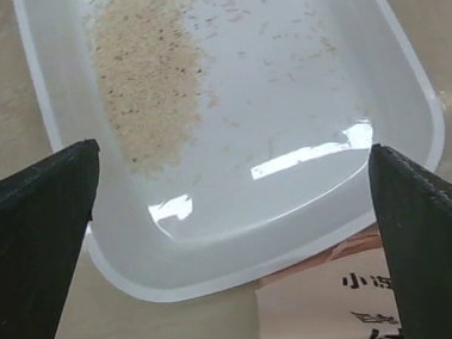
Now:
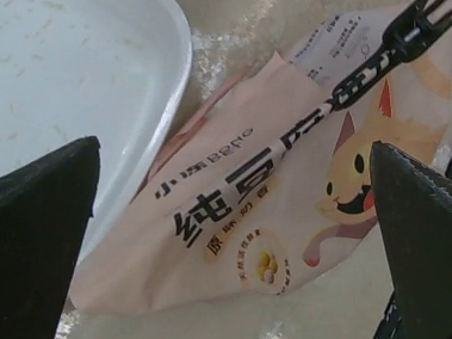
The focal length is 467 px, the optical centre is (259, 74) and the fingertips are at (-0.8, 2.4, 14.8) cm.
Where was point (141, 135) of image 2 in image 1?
[334, 200]
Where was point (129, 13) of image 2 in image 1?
[386, 95]
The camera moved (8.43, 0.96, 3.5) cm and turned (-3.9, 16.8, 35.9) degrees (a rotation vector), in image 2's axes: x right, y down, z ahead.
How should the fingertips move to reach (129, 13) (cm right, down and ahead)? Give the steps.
Same point in image 1: (386, 95)
Lens distortion: small
Corrected for the turn = (386, 95) rotated by (3.9, -16.8, -35.9) degrees = (234, 30)
Disparity in x = 234 - 129 = 105 px
Pixels from centre = 234 - 259 = -25 px
Depth = (focal length * move right - pixels from centre * move ahead) / disparity = (467 * 8.43 - (-25) * 3.5) / 105 = (3936.81 - (-87.5)) / 105 = 4024.31 / 105 = 38.3 cm
Right of the camera = (x - centre x) * depth / focal length = (129 - 259) * 38.3 / 467 = -10.7 cm
Down from the camera = (y - centre y) * depth / focal length = (13 - 74) * 38.3 / 467 = -5.0 cm
Offset = (right, down, depth) - fingertips = (-10.7, -5.0, 38.3) - (-0.8, 2.4, 14.8) = (-9.9, -7.4, 23.5) cm
Between the fingers? no
